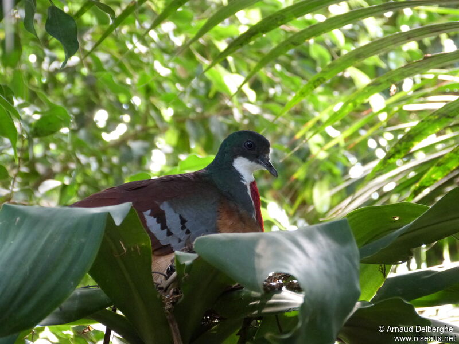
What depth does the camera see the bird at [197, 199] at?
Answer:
71.0 cm
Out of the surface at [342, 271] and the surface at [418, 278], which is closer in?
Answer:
the surface at [342, 271]
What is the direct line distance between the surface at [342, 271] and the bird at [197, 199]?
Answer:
31.8 cm
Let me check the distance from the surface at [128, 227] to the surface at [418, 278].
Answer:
16.6 cm
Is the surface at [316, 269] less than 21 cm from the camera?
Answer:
nope
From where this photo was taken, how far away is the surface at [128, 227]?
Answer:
44.9 cm
